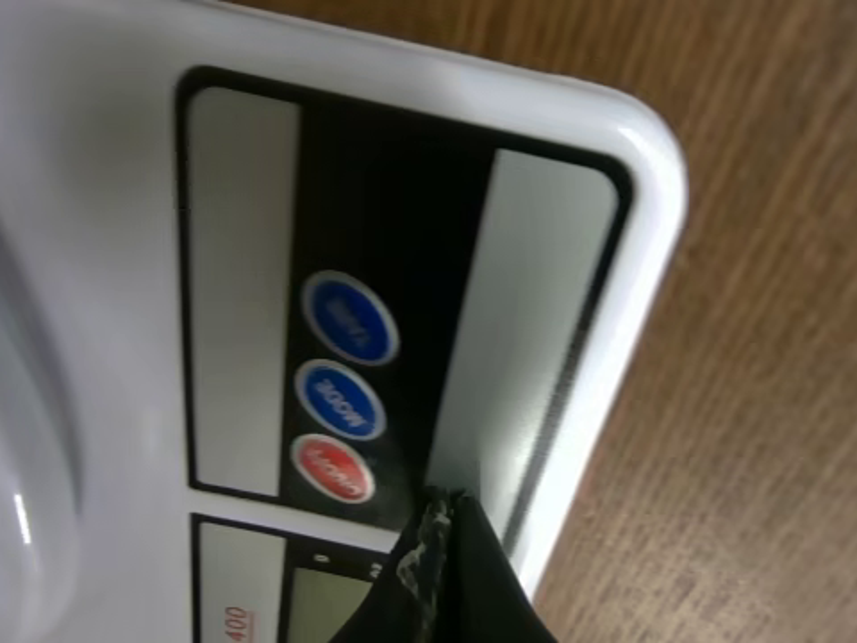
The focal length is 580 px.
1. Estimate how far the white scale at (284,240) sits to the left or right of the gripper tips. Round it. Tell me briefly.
It comes to 0.02m left.
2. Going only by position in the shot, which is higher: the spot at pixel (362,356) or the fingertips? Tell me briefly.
In the shot, the spot at pixel (362,356) appears higher than the fingertips.
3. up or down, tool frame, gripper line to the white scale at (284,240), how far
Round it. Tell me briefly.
Estimate: 0.05m up.
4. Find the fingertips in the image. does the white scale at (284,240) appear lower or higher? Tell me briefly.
The white scale at (284,240) is higher in the image.
